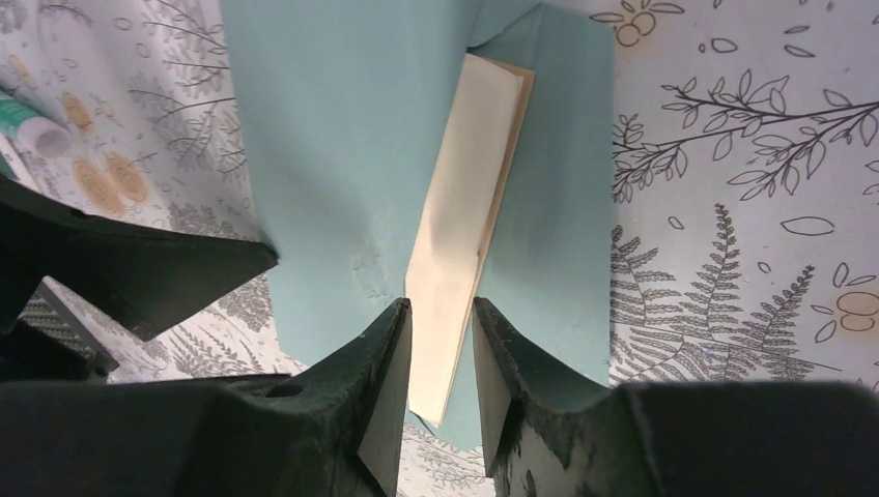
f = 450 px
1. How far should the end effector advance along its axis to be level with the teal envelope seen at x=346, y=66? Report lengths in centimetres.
5.7 cm
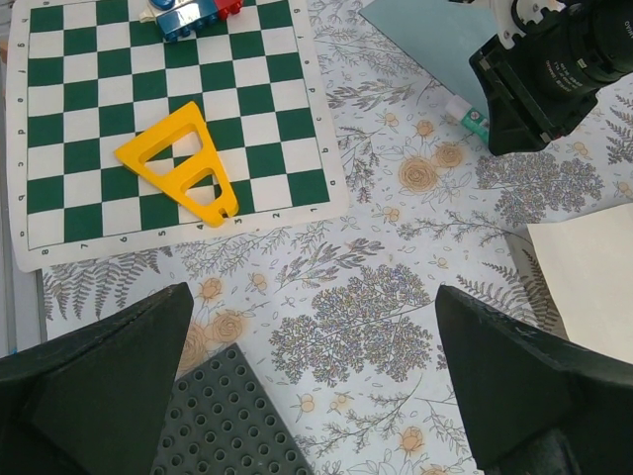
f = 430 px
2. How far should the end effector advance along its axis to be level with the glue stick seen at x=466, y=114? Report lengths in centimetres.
30.1 cm
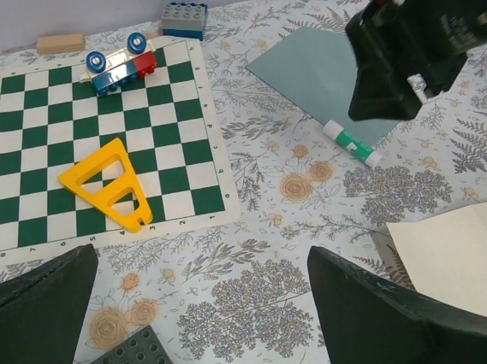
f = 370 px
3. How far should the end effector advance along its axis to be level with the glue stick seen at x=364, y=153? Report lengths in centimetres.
27.1 cm
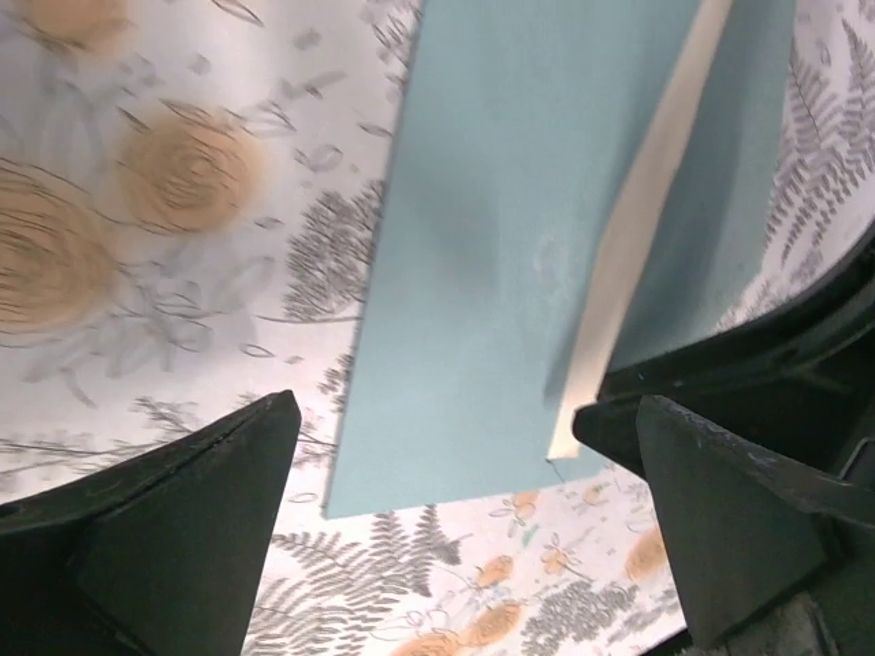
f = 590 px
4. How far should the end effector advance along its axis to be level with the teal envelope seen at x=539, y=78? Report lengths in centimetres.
8.6 cm
